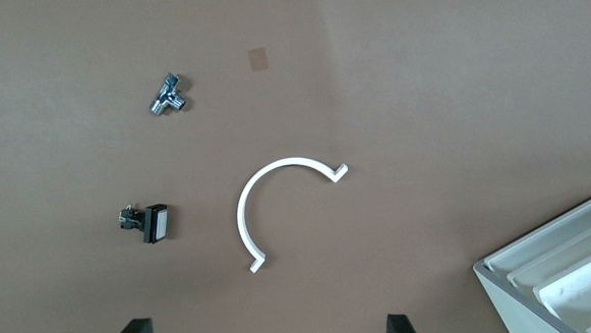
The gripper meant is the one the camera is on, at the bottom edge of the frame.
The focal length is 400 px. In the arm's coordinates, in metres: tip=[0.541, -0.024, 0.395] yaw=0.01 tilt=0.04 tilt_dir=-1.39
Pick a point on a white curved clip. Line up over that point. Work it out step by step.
White curved clip: pixel (290, 161)
Where the gripper would land: (288, 184)
Gap right in the image ~ 0.003 m
Gap up in the image ~ 0.033 m
Image right, in the arm's axes = (cos(yaw), sin(yaw)) = (cos(0.01), sin(0.01)) = (1.000, 0.010)
Image up, in the arm's axes = (-sin(yaw), cos(yaw)) = (-0.010, 1.000)
Move = gap right * image right + gap up * image up = 0.003 * (1.000, 0.010) + 0.033 * (-0.010, 1.000) = (0.003, 0.033) m
Target = tip + move = (0.541, -0.024) + (0.003, 0.033) = (0.544, 0.009) m
Distance to move = sqrt(0.003**2 + 0.033**2) = 0.033 m
Lined up already (within 0.02 m)? 0.033 >= 0.02, so no
